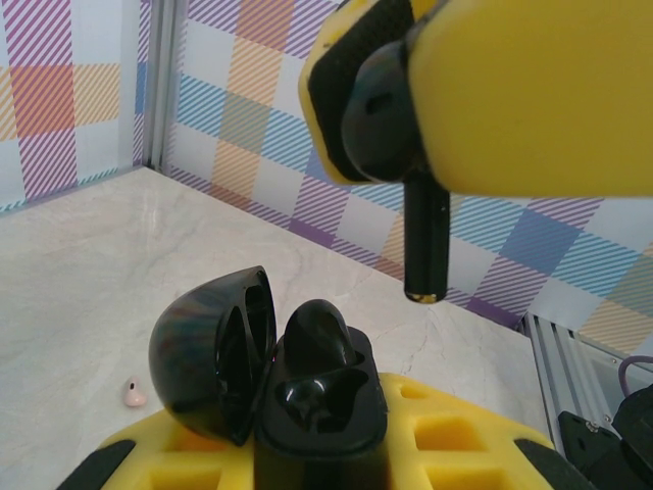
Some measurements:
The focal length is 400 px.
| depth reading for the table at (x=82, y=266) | 46.5 centimetres |
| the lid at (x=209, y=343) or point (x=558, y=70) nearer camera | point (x=558, y=70) |
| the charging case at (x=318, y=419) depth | 6.1 centimetres |
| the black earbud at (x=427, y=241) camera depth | 5.1 centimetres |
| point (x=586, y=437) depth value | 45.2 centimetres |
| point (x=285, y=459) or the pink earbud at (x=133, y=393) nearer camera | point (x=285, y=459) |
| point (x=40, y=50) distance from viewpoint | 49.7 centimetres |
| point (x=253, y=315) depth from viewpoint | 8.2 centimetres |
